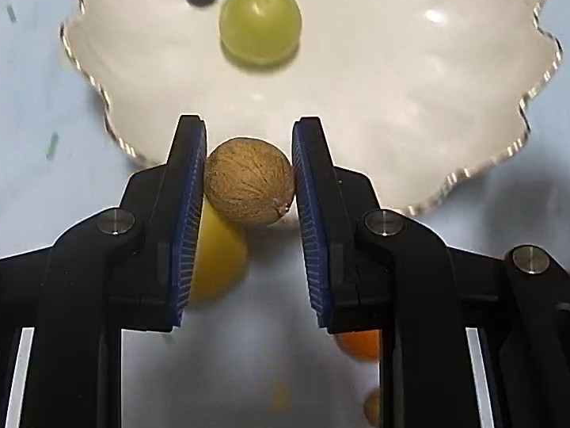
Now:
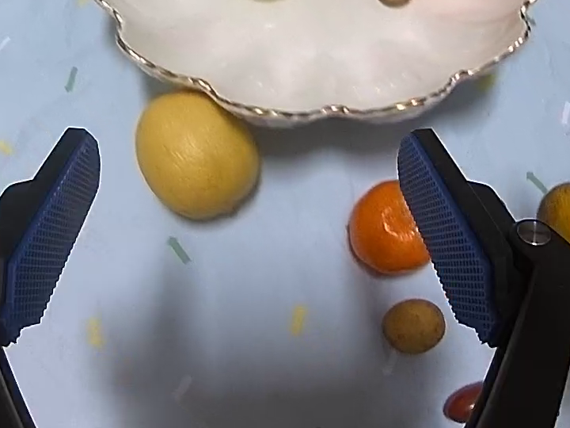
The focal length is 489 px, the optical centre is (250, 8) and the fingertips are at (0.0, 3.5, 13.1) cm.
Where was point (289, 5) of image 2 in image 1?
[281, 80]
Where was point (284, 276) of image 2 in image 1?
[268, 359]
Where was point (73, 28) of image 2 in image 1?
[54, 90]
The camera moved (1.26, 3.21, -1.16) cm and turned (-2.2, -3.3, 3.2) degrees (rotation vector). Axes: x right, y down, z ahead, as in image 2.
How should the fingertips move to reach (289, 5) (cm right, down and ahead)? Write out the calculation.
In image 1: (281, 80)
Lens distortion: small
Without the rotation = (281, 80) rotated by (2.2, 3.3, -3.2) degrees = (313, 59)
Disparity in y = 59 − 5 = 54 px
Pixels from centre = 59 − 8 = 51 px
Depth = (focal length × move down − pixels from centre × move ahead) ÷ disparity = (489 × 3.21 − 51 × (-1.16)) ÷ 54 = (1569.69 − (-59.16)) ÷ 54 = 1628.85 ÷ 54 = 30.2 cm
Right of the camera = (x − centre x) × depth ÷ focal length = (289 − 250) × 30.2 ÷ 489 = 2.4 cm
Down from the camera = (y − centre y) × depth ÷ focal length = (5 − 8) × 30.2 ÷ 489 = -0.2 cm
Offset = (right, down, depth) − fingertips = (2.4, -0.2, 30.2) − (0.0, 3.5, 13.1) = (2.4, -3.7, 17.1) cm
If I closed now, would that point be between the fingertips? no
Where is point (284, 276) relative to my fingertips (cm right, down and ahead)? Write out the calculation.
In image 1: (268, 359)
Lens distortion: too large to triangulate
Depth by eye ≈ 20.6 cm
Right of the camera ≈ 1.6 cm
Down from the camera ≈ 12.6 cm
Offset = (right, down, depth) − fingertips = (1.6, 12.6, 20.6) − (0.0, 3.5, 13.1) = (1.6, 9.1, 7.5) cm
If I closed now, would that point be between the fingertips? no
